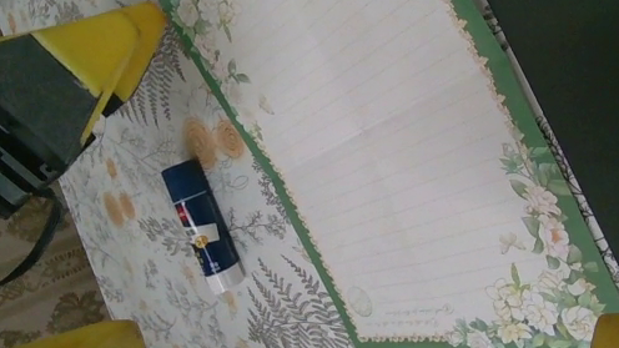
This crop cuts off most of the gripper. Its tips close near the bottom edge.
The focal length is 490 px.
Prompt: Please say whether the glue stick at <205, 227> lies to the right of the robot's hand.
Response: Nope.

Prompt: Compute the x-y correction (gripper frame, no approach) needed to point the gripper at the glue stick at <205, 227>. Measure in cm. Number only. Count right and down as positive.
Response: (-11.1, 12.0)

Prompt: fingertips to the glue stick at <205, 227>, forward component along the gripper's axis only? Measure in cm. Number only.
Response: 22.2

